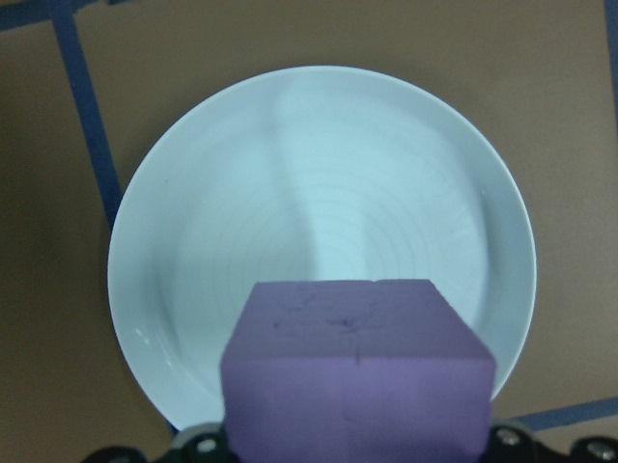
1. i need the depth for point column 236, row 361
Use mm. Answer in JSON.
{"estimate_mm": 106}
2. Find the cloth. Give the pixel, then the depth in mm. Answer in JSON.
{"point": null, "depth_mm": null}
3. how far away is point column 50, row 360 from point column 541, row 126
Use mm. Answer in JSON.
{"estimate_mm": 289}
